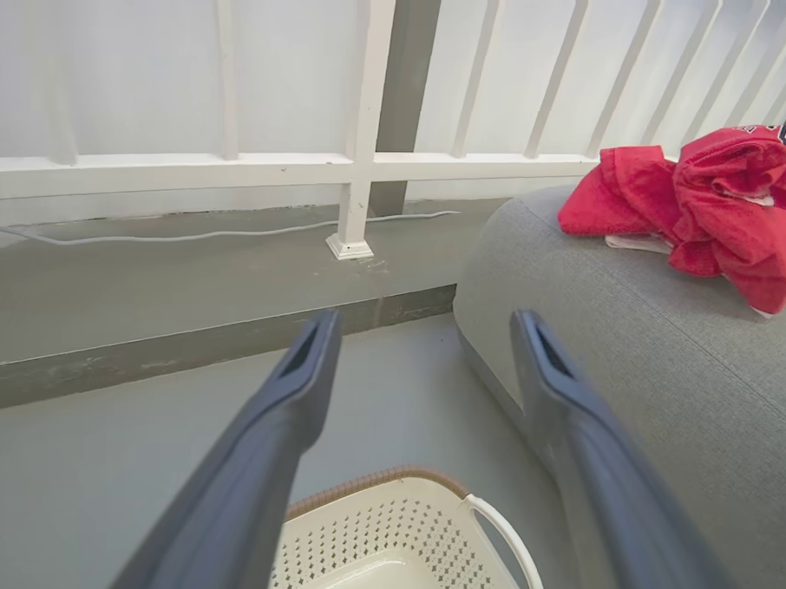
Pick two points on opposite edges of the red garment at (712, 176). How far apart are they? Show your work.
Actual size ≈ 13.3 cm
Opposite edges: (676, 268), (733, 127)
Apparent size = sqrt((733 - 676)^2 + (268 - 127)^2) = 152 px
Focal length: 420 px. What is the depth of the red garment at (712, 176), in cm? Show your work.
Depth = focal length * actual size / apparent size = 420 * 13.3 / 152 = 36.8 cm
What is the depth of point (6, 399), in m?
0.516
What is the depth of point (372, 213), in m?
0.980
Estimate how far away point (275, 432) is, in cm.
7.4
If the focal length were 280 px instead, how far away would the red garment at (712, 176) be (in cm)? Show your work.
Depth = focal length * actual size / apparent size = 280 * 13.3 / 152 = 24.5 cm
